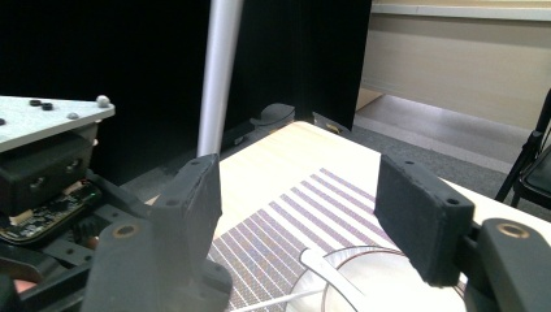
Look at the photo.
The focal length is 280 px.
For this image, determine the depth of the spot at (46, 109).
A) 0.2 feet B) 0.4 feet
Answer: B
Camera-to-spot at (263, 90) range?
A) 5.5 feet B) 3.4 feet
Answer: A
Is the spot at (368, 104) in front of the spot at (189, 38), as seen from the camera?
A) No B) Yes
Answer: A
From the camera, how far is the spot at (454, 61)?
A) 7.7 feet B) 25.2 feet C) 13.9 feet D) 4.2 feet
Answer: D
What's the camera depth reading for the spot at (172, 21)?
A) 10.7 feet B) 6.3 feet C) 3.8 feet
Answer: C
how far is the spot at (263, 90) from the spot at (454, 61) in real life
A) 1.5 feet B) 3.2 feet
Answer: B
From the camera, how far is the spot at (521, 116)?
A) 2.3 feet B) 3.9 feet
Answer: B
